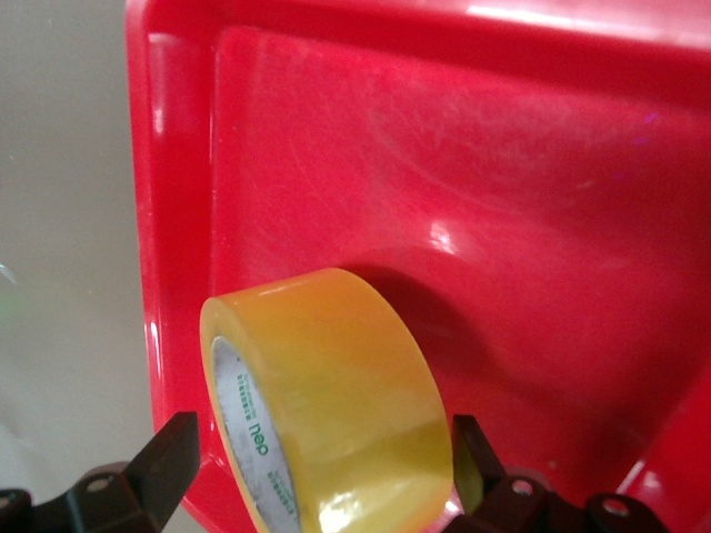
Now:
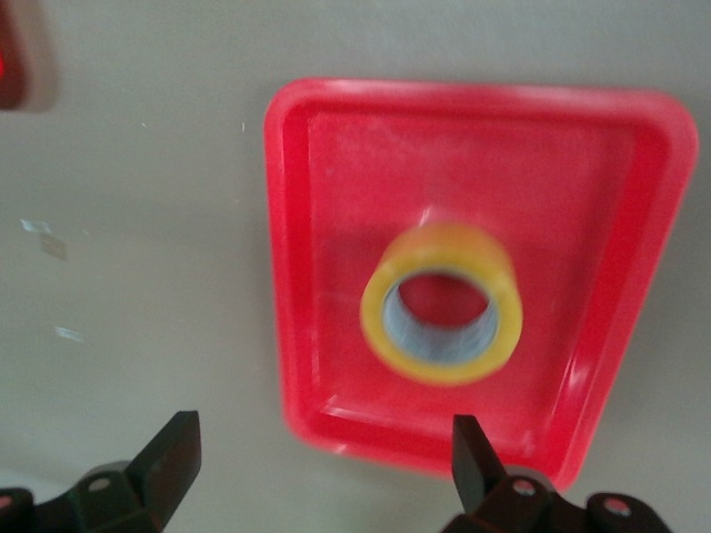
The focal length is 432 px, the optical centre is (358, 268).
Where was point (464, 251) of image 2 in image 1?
[366, 317]
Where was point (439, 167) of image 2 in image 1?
[391, 150]
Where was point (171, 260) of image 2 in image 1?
[79, 213]
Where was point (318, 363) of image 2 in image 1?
hidden
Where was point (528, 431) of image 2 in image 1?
out of view
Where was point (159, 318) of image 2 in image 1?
[70, 281]
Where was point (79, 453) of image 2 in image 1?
[17, 400]
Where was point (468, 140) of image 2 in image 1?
[446, 107]
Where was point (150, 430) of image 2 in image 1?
[66, 404]
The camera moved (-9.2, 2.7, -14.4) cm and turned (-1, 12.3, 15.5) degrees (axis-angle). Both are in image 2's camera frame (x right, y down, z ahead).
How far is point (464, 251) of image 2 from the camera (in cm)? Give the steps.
Same point in image 1: (366, 317)
Lens distortion: small
Corrected for the turn = (366, 317) rotated by (1, -12.3, -15.5) degrees = (286, 319)
Parallax in x = 286 - 464 = -178 px
Pixels from centre = 286 - 358 = -72 px
Depth = (focal length × move right - pixels from centre × move ahead) / parallax = (432 × (-9.2) - (-72) × (-14.4)) / (-178) = (-3974.4 - 1036.8) / (-178) = -5011.2 / (-178) = 28.2 cm
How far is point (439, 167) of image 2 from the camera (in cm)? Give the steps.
Same point in image 1: (391, 150)
Lens distortion: small
Corrected for the turn = (391, 150) rotated by (1, -12.3, -15.5) degrees = (264, 148)
Parallax in x = 264 - 439 = -175 px
Pixels from centre = 264 - 358 = -94 px
Depth = (focal length × move right - pixels from centre × move ahead) / parallax = (432 × (-9.2) - (-94) × (-14.4)) / (-175) = (-3974.4 - 1353.6) / (-175) = -5328 / (-175) = 30.4 cm
